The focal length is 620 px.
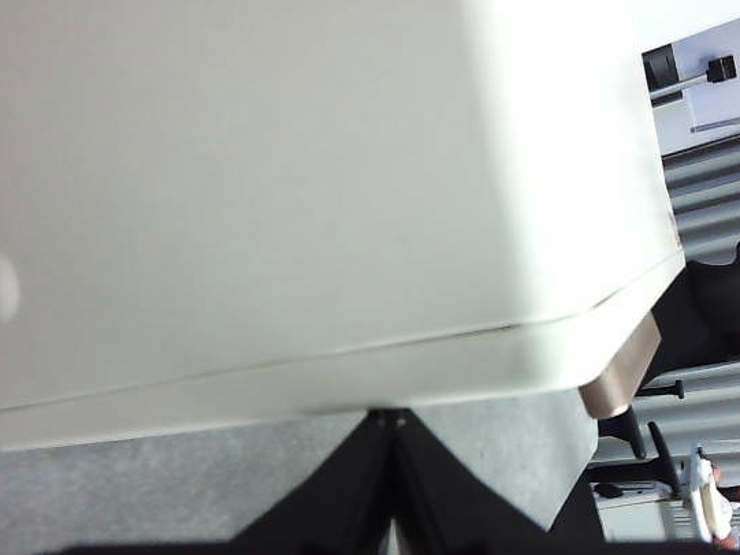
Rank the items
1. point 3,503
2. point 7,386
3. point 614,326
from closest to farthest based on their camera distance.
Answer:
point 614,326 < point 7,386 < point 3,503

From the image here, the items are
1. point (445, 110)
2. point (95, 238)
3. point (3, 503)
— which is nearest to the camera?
point (445, 110)

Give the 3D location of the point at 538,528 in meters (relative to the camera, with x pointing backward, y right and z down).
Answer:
(-0.080, 0.022, 0.033)

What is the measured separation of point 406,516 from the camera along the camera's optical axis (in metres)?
0.100

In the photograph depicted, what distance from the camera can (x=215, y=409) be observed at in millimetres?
135

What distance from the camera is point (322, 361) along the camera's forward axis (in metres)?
0.121

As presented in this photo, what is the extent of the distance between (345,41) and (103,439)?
0.111m

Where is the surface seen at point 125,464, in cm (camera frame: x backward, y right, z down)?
(-26.1, -10.2, 7.8)

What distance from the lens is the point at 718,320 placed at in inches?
73.25

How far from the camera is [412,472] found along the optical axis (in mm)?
97

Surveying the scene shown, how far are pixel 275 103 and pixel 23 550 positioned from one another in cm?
19.5

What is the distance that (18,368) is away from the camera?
6.52 inches

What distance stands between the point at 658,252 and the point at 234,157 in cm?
13.7

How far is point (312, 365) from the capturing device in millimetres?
122

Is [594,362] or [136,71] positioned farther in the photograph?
[136,71]

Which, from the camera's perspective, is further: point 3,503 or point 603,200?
point 3,503

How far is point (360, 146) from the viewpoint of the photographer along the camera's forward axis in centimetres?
11.1

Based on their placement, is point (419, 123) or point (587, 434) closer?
point (419, 123)

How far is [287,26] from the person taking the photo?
11.5 cm

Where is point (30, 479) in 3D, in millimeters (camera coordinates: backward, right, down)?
(-228, -123, 73)

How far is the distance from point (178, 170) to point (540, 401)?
684 millimetres

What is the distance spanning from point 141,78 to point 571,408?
2.712 feet

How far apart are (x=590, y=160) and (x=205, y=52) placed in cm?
8.2
